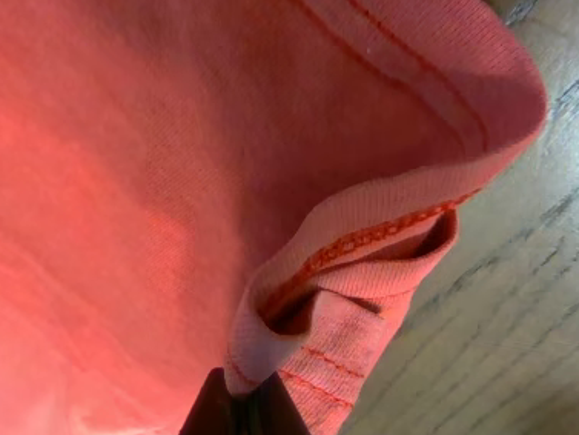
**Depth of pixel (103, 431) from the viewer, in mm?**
205 mm

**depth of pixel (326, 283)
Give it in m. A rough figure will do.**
0.11 m

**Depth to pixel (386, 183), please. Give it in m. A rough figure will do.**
0.10 m

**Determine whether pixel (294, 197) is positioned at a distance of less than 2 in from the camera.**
no

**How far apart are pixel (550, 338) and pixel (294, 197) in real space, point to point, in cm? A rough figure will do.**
7 cm

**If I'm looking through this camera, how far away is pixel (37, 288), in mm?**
170 mm

